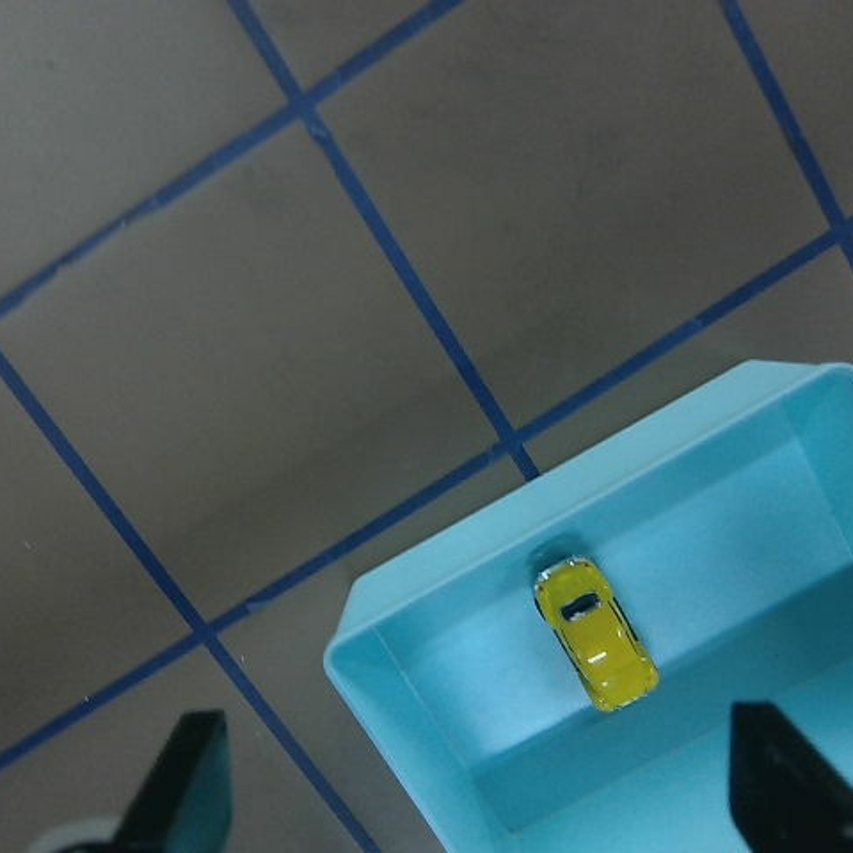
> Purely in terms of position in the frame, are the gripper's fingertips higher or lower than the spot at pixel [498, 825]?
In the frame, the gripper's fingertips appear higher than the spot at pixel [498, 825].
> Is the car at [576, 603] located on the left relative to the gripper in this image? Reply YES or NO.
NO
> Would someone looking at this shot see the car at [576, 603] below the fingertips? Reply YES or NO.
NO.
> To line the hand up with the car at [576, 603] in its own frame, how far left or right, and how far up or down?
The gripper should go 90 millimeters right and 87 millimeters down.
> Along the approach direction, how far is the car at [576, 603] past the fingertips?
I'd say 354 millimeters.
